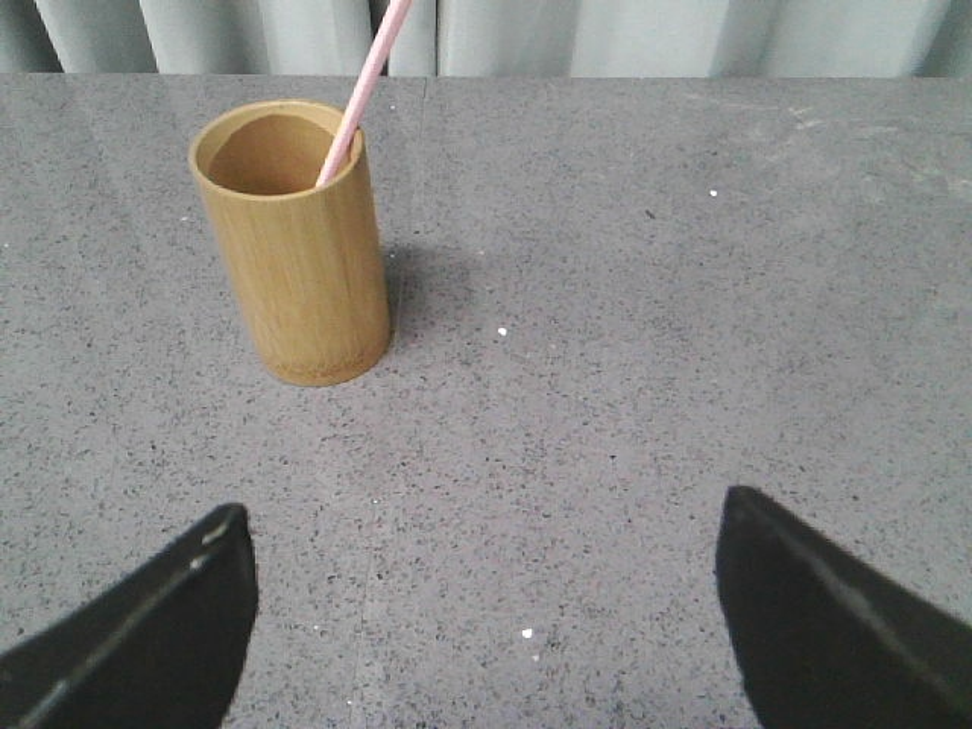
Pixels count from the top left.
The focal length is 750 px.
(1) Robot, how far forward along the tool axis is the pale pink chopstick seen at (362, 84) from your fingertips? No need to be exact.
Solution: 0.26 m
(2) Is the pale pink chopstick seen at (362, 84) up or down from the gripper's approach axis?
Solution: up
